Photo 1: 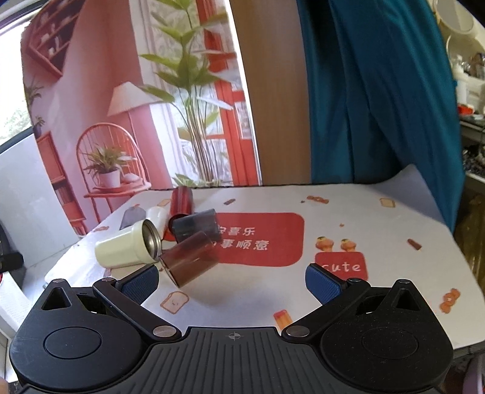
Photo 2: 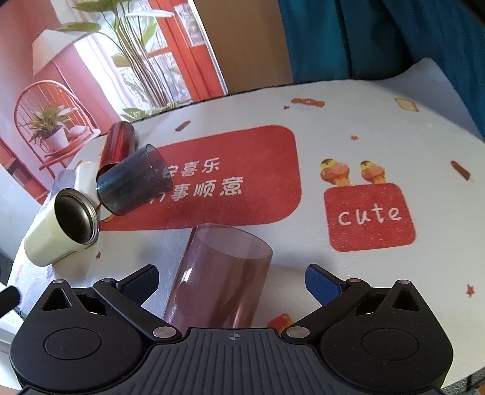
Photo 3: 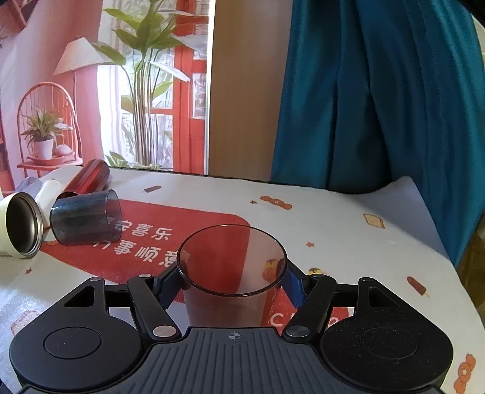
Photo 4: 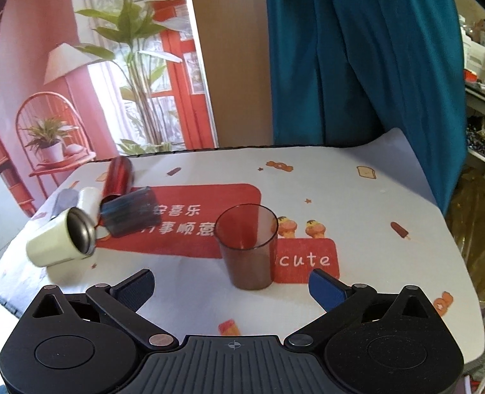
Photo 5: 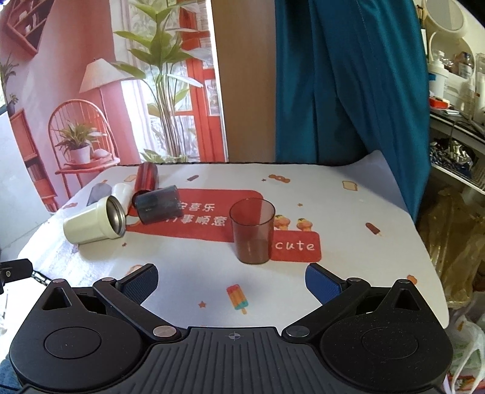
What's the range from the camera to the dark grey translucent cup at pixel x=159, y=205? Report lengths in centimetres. 45.1
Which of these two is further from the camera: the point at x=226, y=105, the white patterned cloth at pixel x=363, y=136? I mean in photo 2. point at x=226, y=105
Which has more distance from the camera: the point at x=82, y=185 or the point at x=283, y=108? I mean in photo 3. point at x=283, y=108
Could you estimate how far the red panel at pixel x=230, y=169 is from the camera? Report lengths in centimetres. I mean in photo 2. 29.5
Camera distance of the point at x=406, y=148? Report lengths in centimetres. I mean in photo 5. 34.8
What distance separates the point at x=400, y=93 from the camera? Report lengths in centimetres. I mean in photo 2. 30.0
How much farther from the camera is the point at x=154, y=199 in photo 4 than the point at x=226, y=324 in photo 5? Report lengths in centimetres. 10.6
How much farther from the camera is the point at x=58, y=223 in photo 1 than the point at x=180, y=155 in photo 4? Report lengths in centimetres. 82.4
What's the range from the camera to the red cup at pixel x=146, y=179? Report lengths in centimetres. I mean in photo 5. 53.9
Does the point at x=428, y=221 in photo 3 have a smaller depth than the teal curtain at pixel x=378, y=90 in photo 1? yep
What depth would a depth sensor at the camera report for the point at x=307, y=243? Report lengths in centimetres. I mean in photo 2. 20.4
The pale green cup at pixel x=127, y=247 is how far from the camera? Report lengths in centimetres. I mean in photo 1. 40.5
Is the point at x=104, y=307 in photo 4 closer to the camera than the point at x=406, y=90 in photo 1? yep
